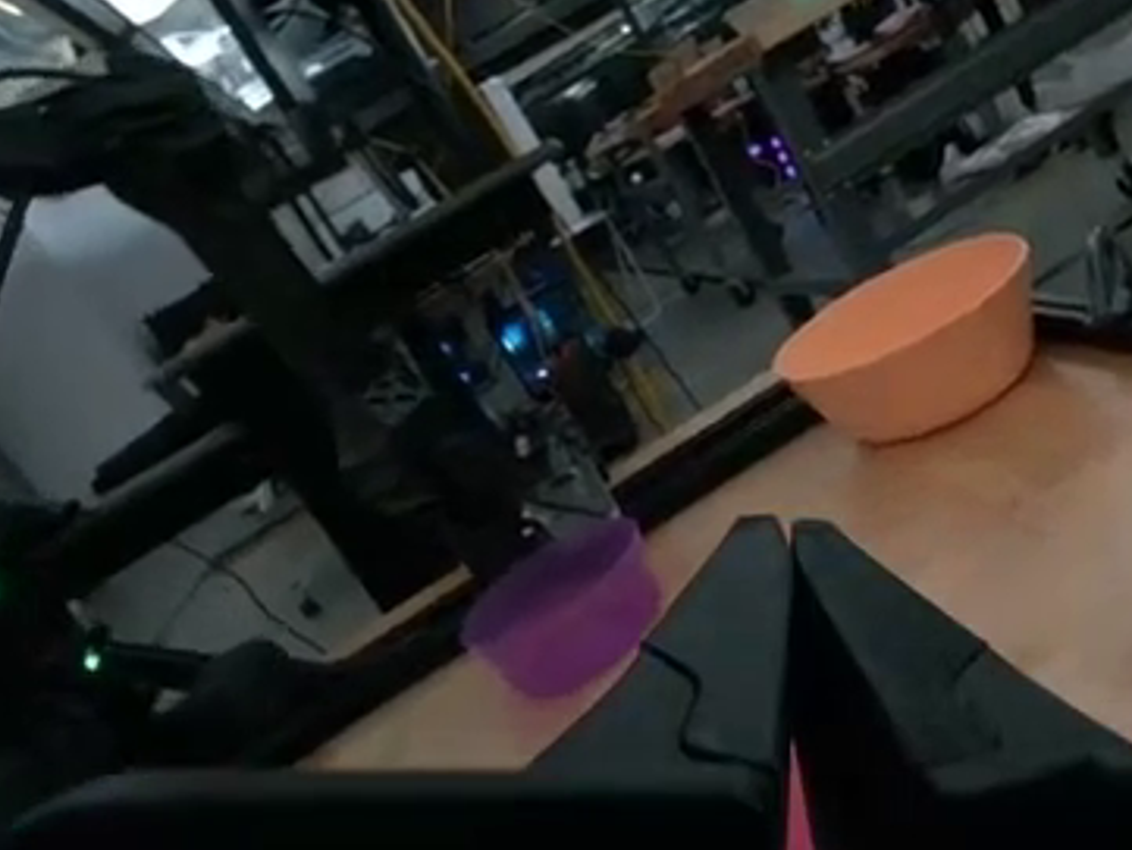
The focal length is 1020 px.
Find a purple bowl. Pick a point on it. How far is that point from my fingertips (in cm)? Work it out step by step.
Where the fingertips would meet: pixel (771, 562), depth ~ 10.9 cm
Purple bowl: pixel (556, 622), depth ~ 54.7 cm
Forward = object depth - fingertip depth = 54.7 - 10.9 = 43.8 cm
Right of the fingertips ~ -7.3 cm
Down from the fingertips ~ 10.7 cm
Distance = sqrt(forward**2 + right**2 + down**2) = sqrt(43.8**2 + (-7.3)**2 + 10.7**2) = 45.7 cm
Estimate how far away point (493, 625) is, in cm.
61.1
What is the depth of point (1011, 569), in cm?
43.3
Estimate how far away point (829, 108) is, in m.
2.360
